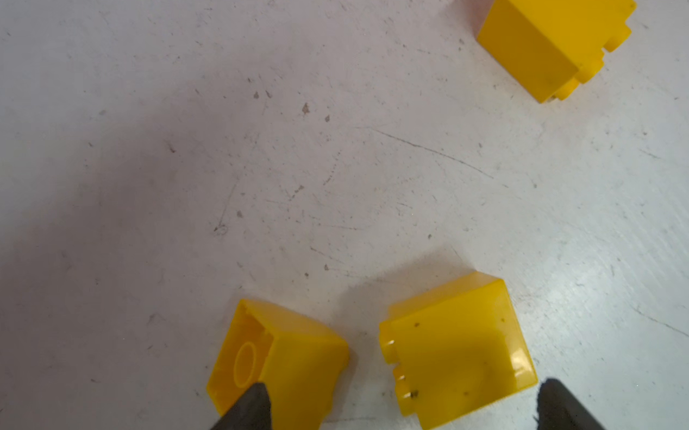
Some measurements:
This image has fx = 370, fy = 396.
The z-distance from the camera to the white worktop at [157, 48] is 158 mm.
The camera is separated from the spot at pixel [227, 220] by 151 mm.
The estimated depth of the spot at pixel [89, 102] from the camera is 160 mm.
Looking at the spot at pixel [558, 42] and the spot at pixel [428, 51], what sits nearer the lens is the spot at pixel [558, 42].
